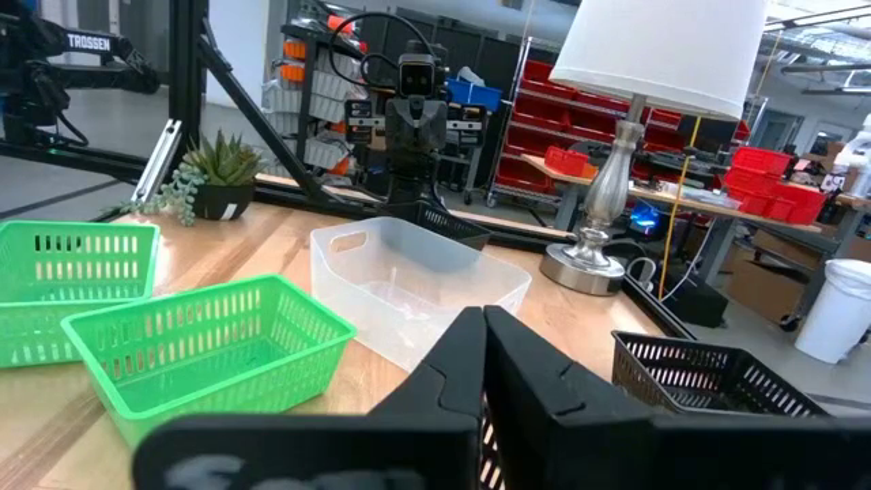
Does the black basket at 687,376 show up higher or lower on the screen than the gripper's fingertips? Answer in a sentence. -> The black basket at 687,376 is lower in the picture.
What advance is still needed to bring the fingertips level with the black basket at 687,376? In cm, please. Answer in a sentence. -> The along-axis distance from the fingertips to the black basket at 687,376 works out to 27.5 centimetres.
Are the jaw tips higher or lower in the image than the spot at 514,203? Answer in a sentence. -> The jaw tips are lower in the image.
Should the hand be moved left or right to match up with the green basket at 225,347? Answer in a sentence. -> With respect to the fingers, the green basket at 225,347 is located on the left.
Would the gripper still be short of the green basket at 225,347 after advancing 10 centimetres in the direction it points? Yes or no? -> Yes
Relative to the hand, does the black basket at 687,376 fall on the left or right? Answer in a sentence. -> Relative to the end effector, the black basket at 687,376 falls on the right.
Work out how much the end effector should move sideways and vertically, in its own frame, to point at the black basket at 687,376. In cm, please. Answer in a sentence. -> Move the gripper 24.4 centimetres to the right and 22.3 centimetres down.
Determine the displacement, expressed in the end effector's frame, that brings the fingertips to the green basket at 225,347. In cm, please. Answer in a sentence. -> Move the gripper 18.2 centimetres to the left, 14.5 centimetres down and 20.8 centimetres forward.
